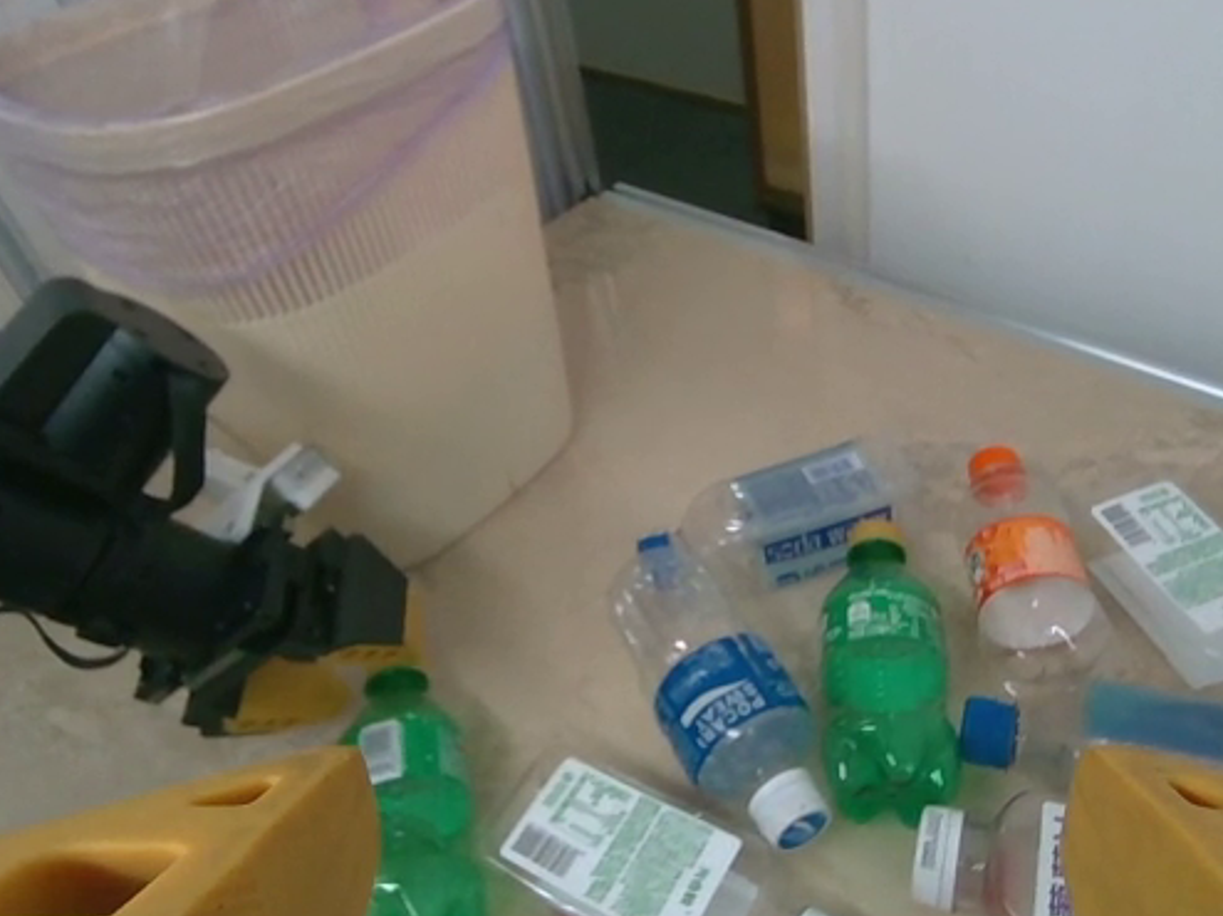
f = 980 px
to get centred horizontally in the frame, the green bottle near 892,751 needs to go left.
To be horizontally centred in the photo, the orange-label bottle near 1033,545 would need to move left.
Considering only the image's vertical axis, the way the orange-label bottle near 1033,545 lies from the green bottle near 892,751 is up.
